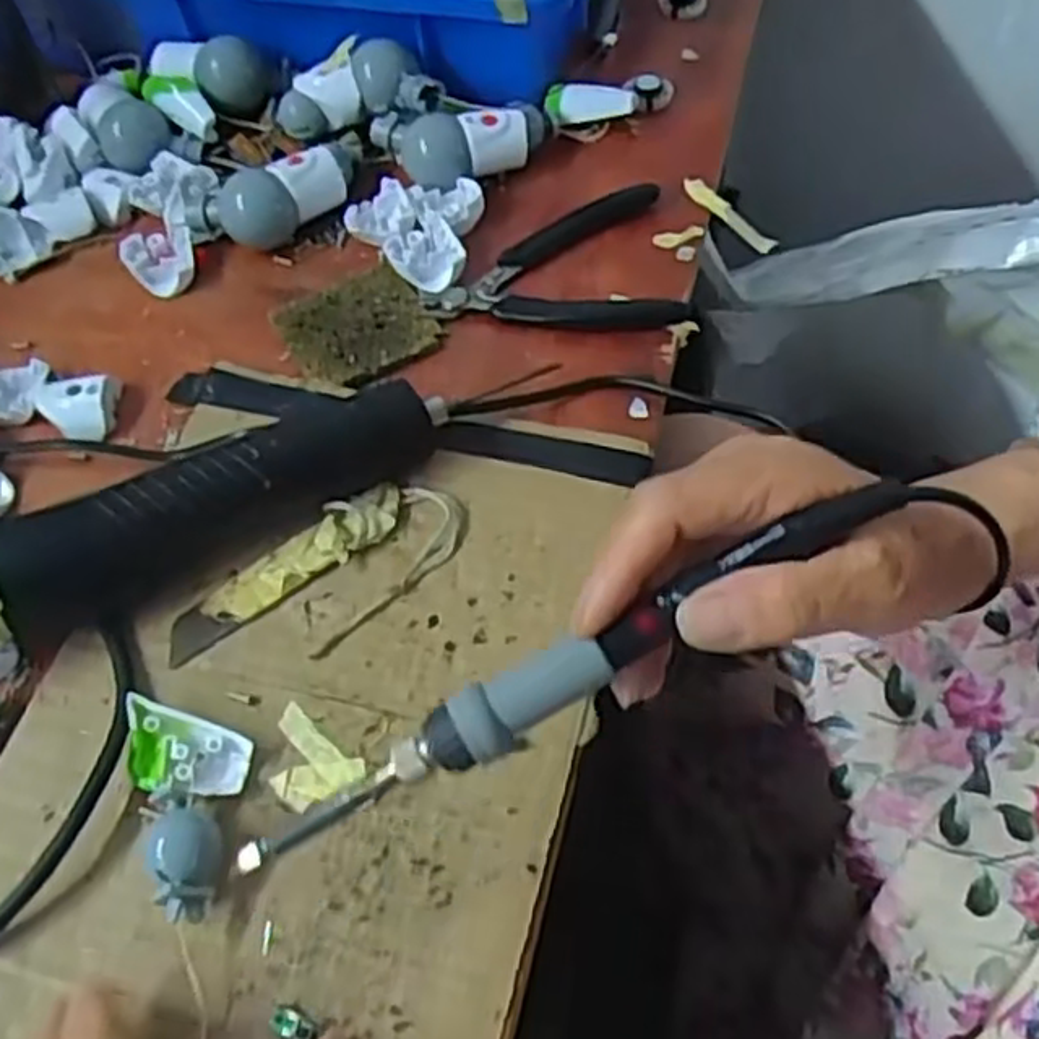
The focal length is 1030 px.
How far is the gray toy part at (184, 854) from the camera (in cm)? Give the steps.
Edges: (172, 800), (172, 923)
Real span parallel to the image plane ≈ 3.8 cm
Span in the image = 923 - 800 = 123 px
Depth = focal length · real span / span in the image = 1030 · 3.8 / 123 = 31.8 cm
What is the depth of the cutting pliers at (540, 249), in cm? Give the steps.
Edges: (422, 298), (692, 316)
Real span parallel to the image plane ≈ 12.2 cm
Span in the image = √((692 - 422)² + (316 - 298)²) = 271 px
Depth = focal length · real span / span in the image = 1030 · 12.2 / 271 = 46.4 cm
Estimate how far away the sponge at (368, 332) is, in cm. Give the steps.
Edges: (292, 359), (422, 303)
Real span parallel to the image plane ≈ 6.2 cm
Span in the image = √((422 - 292)² + (359 - 303)²) = 142 px
Depth = focal length · real span / span in the image = 1030 · 6.2 / 142 = 45.0 cm
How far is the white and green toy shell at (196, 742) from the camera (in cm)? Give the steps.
Edges: (128, 737), (246, 782)
Real span parallel to the image plane ≈ 4.2 cm
Span in the image = √((246 - 128)² + (782 - 737)²) = 126 px
Depth = focal length · real span / span in the image = 1030 · 4.2 / 126 = 34.3 cm
